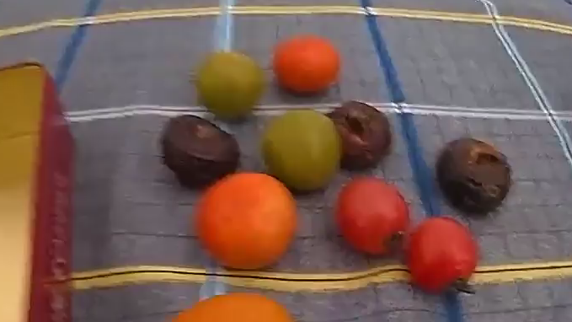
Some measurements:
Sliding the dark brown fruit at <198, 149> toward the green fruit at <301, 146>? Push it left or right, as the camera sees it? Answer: Right.
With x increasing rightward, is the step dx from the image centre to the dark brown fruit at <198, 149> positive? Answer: No.
